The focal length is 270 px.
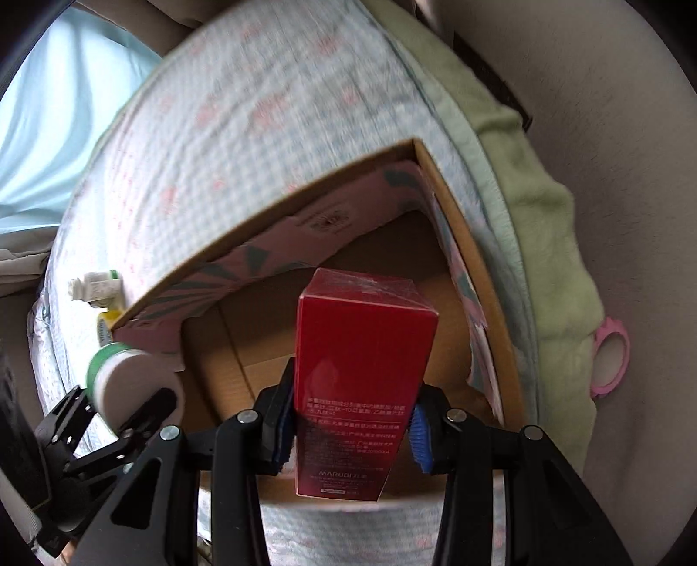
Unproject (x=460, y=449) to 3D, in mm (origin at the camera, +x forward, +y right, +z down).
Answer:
(62, 31, 43)

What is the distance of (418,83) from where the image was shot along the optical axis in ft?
0.573

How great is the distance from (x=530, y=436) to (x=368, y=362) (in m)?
0.059

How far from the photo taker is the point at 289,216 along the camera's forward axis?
0.410 feet

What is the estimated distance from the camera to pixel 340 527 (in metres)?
0.237

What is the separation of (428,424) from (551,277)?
184 millimetres

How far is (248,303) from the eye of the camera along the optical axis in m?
0.245

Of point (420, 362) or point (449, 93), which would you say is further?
point (449, 93)

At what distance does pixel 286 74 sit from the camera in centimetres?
21.1

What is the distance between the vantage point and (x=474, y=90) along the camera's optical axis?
0.589 feet

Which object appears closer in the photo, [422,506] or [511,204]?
[511,204]

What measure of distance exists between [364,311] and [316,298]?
0.014 meters

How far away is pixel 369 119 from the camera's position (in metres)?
0.195

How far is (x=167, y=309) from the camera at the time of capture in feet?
0.657

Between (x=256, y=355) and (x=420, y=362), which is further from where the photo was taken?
(x=256, y=355)

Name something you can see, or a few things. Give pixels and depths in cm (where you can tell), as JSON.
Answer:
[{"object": "tall red carton", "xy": [364, 383], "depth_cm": 8.3}, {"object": "pink ring", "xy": [612, 357]}, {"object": "green blanket", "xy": [536, 218], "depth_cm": 17.4}]

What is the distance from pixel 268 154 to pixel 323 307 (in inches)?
8.64

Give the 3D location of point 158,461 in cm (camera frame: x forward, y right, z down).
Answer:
(5.1, -5.5, 4.7)
